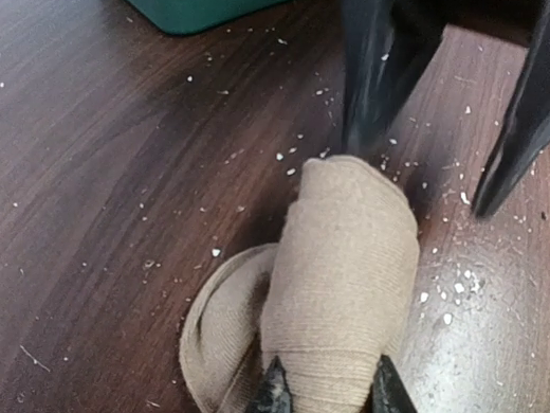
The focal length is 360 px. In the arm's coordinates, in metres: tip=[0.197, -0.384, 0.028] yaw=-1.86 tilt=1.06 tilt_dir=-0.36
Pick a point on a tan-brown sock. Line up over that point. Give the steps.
Tan-brown sock: pixel (344, 264)
Where the gripper would land: (330, 371)
Gap right in the image ≈ -0.001 m
Gap up in the image ≈ 0.023 m
Image right, in the arm's axes = (cos(yaw), sin(yaw)) = (cos(-1.86), sin(-1.86)) = (-0.285, -0.958)
Image up, in the arm's axes = (-sin(yaw), cos(yaw)) = (0.958, -0.285)
Move = gap right × image right + gap up × image up = -0.001 × (-0.285, -0.958) + 0.023 × (0.958, -0.285) = (0.022, -0.006) m
New position = tip + move = (0.197, -0.384) + (0.022, -0.006) = (0.219, -0.390) m
Length of the move = √(0.022² + (-0.006)²) = 0.023 m
Lined up already (within 0.02 m)? 0.023 ≥ 0.02, so no
